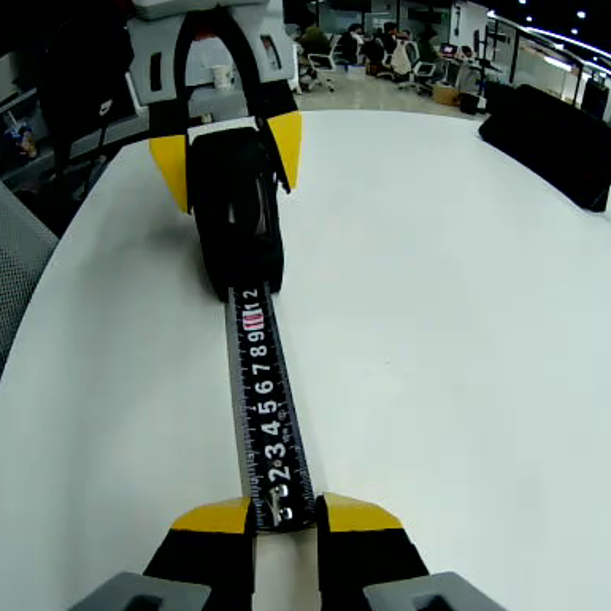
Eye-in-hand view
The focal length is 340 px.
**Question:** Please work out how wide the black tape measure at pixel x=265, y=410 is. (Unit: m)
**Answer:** 0.025 m

